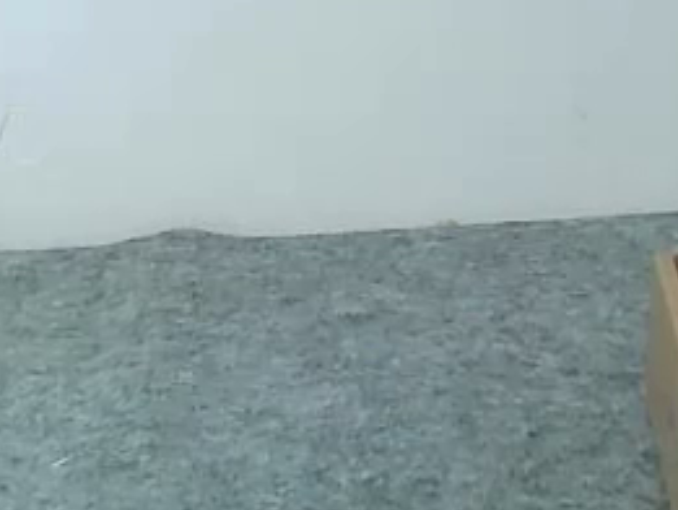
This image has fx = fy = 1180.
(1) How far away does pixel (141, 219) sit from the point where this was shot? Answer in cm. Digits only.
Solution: 62.3
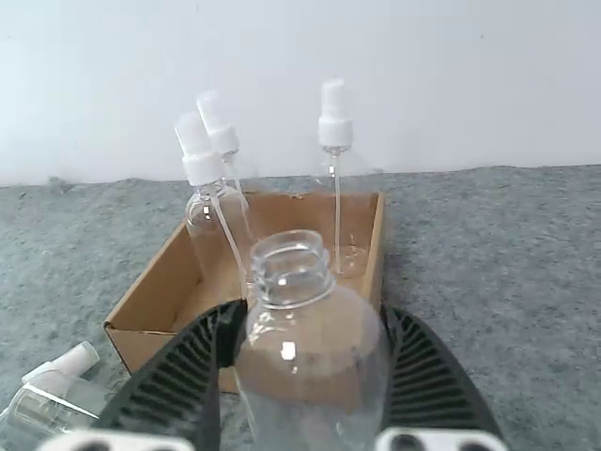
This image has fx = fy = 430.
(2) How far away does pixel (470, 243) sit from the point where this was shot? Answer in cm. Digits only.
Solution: 32.2
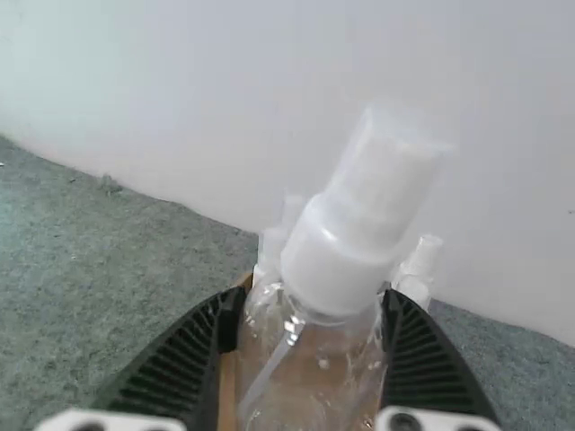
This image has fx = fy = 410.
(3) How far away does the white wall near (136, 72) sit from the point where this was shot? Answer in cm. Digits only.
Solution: 43.5
